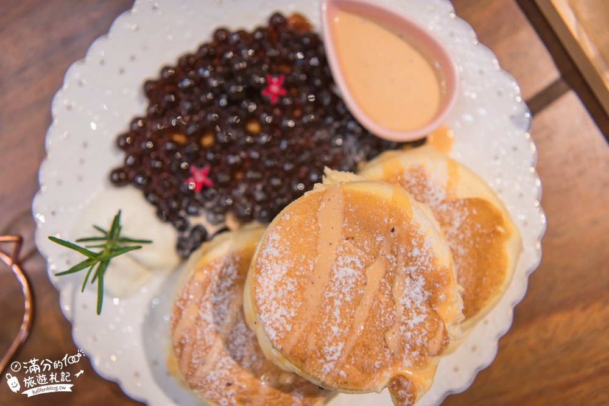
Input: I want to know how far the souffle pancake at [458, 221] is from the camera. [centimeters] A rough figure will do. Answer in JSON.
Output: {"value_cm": 25}
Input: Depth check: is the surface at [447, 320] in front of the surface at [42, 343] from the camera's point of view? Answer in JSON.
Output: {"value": true}
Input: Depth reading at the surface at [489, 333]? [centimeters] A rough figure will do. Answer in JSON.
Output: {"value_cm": 28}
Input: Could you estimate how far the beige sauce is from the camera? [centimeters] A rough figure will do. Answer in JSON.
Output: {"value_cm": 26}
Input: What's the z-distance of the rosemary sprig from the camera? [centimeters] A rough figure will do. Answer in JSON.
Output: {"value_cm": 25}
